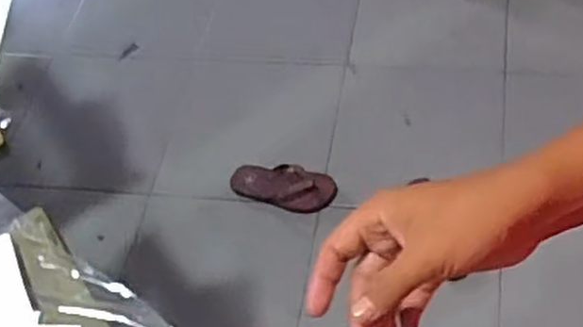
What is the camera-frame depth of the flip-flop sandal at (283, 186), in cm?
170.1
